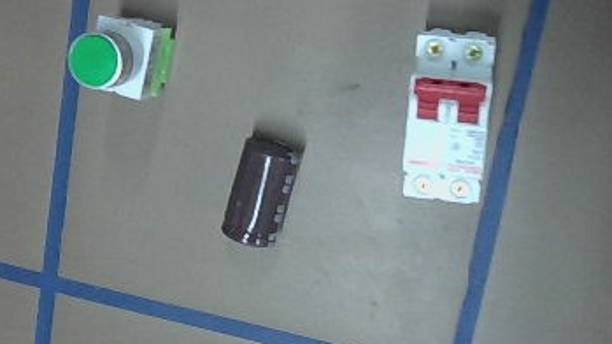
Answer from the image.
- How long is the white circuit breaker at column 453, row 79 from one end to the other? Reply in plain English.
- Based on the photo, the length of the white circuit breaker at column 453, row 79 is estimated at 8.1 centimetres.
- What's the actual width across the white circuit breaker at column 453, row 79? Reply in plain English.
- From the image, the width of the white circuit breaker at column 453, row 79 is estimated at 3.9 centimetres.
